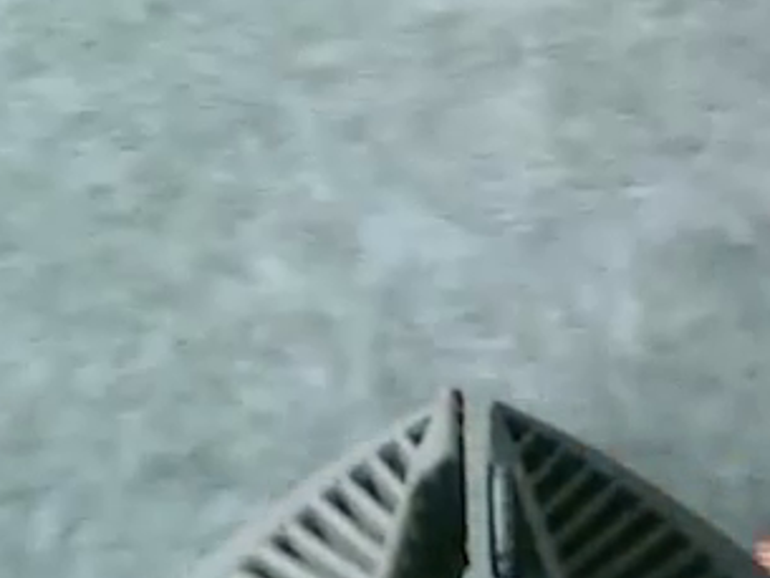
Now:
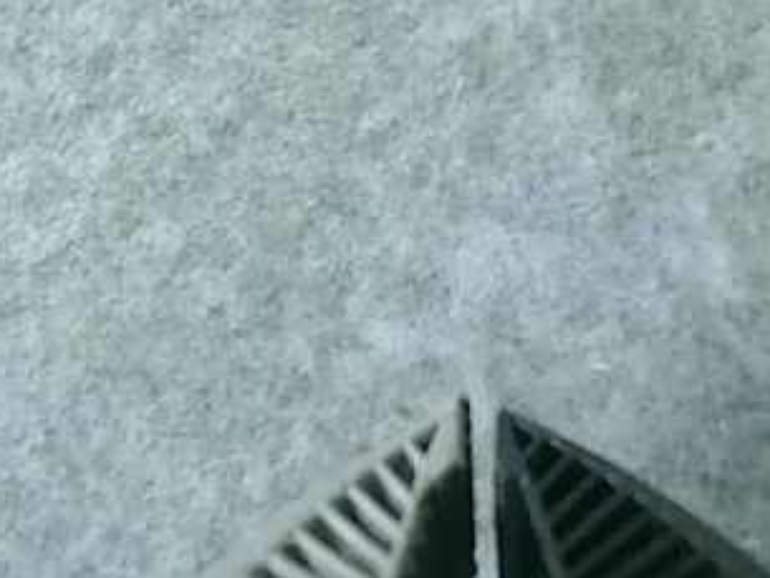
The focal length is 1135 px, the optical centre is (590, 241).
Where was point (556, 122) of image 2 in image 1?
[505, 127]
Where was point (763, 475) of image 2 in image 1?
hidden
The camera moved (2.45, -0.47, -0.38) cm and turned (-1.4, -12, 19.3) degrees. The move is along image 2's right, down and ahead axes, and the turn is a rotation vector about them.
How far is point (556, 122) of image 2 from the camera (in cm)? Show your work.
Same point in image 1: (505, 127)
Lens distortion: small
Without the rotation = (505, 127) rotated by (1.4, 12, -19.3) degrees = (701, 94)
Shift in x = 701 − 556 = 145 px
Pixels from centre = 701 − 590 = 111 px
Depth = (focal length × move right − pixels from centre × move ahead) ÷ shift = (1135 × 2.45 − 111 × (-0.38)) ÷ 145 = (2780.75 − (-42.18)) ÷ 145 = 2822.93 ÷ 145 = 19.5 cm
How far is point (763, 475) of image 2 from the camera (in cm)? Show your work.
Same point in image 1: hidden, so can't triangulate
Estimated depth ≈ 16.2 cm
